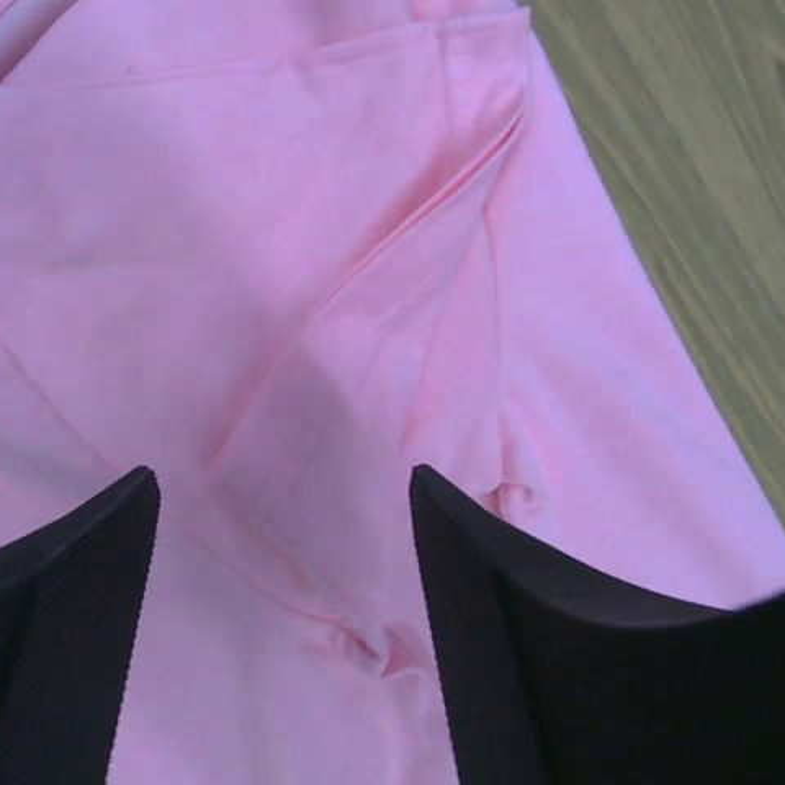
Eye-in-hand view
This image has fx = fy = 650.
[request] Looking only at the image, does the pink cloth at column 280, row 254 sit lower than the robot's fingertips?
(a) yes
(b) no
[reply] b
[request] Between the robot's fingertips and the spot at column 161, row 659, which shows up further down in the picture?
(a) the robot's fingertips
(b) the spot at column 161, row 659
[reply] b
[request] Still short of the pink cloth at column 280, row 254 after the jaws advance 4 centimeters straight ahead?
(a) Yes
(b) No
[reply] a
